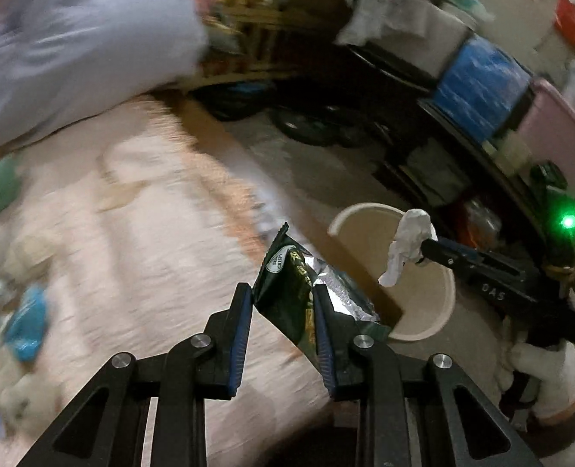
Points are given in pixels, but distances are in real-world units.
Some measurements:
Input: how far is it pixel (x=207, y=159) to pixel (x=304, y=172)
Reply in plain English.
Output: Measured point to point, pixel (x=207, y=159) and pixel (x=304, y=172) are 798 mm apart.
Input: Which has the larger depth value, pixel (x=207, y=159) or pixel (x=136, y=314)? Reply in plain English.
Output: In terms of distance to the camera, between pixel (x=207, y=159) and pixel (x=136, y=314) the larger belongs to pixel (x=207, y=159).
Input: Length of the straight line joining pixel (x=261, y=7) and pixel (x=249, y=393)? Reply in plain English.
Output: Measured in 3D, the distance from pixel (x=261, y=7) to pixel (x=249, y=393) is 1139 mm.
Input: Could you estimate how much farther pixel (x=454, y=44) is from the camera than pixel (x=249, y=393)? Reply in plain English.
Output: The distance from the camera to pixel (x=454, y=44) exceeds that to pixel (x=249, y=393) by 571 mm.
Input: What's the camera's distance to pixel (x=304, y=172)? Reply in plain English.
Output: Relative to the camera, pixel (x=304, y=172) sits at a depth of 1057 mm.
